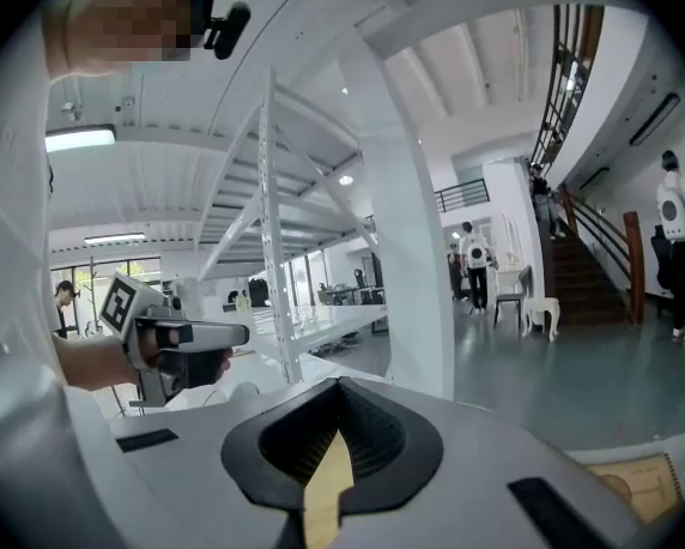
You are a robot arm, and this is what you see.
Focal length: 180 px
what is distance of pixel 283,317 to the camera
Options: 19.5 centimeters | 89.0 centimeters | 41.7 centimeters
41.7 centimeters
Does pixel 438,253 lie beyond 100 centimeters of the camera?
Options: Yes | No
No
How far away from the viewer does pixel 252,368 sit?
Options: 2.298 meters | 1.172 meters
1.172 meters
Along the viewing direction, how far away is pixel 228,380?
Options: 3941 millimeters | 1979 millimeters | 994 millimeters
994 millimeters
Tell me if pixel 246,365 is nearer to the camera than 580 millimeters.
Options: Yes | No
No
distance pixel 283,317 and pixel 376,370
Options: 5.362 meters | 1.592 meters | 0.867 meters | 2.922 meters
1.592 meters
